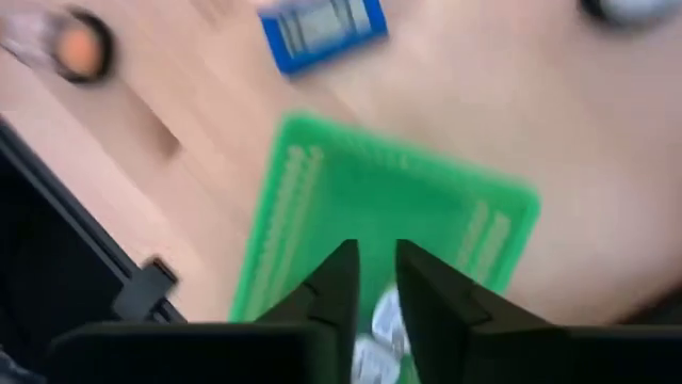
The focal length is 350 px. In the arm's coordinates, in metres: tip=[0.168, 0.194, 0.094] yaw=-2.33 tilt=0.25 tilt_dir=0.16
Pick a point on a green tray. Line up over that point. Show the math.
Green tray: pixel (358, 187)
Going straight down, the gripper lands at: (394, 191)
Error right in the picture ≈ -0.021 m
Error up in the picture ≈ 0.002 m
Picture right, in the arm's axes = (cos(yaw), sin(yaw)) = (cos(-2.33), sin(-2.33)) = (-0.688, -0.725)
Picture up, in the arm's axes = (-sin(yaw), cos(yaw)) = (0.725, -0.688)
Move = error right × picture right + error up × picture up = -0.021 × (-0.688, -0.725) + 0.002 × (0.725, -0.688) = (0.016, 0.014) m
Goal = tip + move = (0.168, 0.194) + (0.016, 0.014) = (0.184, 0.208) m
Distance to move = √(0.016² + 0.014²) = 0.021 m
Lined up before moving (within 0.02 m)? 0.021 ≥ 0.02, so no
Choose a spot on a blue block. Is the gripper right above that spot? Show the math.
Blue block: pixel (315, 28)
Going straight down, the gripper lands at: (394, 191)
Error right in the picture ≈ -0.044 m
Error up in the picture ≈ 0.088 m
Picture right, in the arm's axes = (cos(yaw), sin(yaw)) = (cos(-2.33), sin(-2.33)) = (-0.688, -0.725)
Picture up, in the arm's axes = (-sin(yaw), cos(yaw)) = (0.725, -0.688)
Move = error right × picture right + error up × picture up = -0.044 × (-0.688, -0.725) + 0.088 × (0.725, -0.688) = (0.094, -0.029) m
Goal = tip + move = (0.168, 0.194) + (0.094, -0.029) = (0.262, 0.165) m
Distance to move = √(0.094² + (-0.029)²) = 0.098 m
Lined up (within 0.02 m)? 0.098 ≥ 0.02, so no
